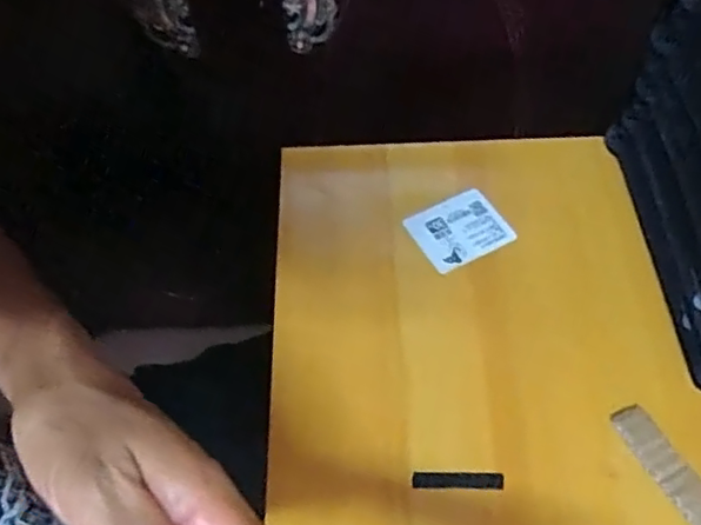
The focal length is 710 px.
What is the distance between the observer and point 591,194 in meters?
0.470

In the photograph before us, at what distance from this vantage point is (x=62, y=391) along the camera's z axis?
235mm

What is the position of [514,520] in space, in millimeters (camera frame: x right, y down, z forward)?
(83, 131, 356)

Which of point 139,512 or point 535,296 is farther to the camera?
point 535,296

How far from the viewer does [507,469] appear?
1.215 ft

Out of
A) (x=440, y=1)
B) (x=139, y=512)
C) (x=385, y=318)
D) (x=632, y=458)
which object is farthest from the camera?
(x=440, y=1)

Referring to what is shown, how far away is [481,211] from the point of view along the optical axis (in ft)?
1.554

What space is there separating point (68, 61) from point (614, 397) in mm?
457

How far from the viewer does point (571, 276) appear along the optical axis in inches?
17.31

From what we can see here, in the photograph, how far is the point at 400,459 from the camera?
1.239 ft

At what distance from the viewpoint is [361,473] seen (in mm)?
375

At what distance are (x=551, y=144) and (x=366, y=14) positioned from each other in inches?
7.28

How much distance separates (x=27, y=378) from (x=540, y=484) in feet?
0.833

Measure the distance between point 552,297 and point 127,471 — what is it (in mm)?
291

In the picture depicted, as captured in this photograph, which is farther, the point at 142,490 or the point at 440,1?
the point at 440,1

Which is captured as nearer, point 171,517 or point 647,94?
point 171,517

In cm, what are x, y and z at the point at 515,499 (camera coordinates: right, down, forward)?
(8.5, 12.3, 36.2)

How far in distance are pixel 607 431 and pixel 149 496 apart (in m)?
0.260

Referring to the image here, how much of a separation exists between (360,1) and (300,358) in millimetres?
306

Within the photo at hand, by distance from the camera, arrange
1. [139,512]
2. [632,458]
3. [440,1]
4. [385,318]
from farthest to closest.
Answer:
1. [440,1]
2. [385,318]
3. [632,458]
4. [139,512]

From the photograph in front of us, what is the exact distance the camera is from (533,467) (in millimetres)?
370

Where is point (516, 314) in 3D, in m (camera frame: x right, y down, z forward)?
(0.101, 0.032, 0.424)

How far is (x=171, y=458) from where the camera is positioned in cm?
22.3
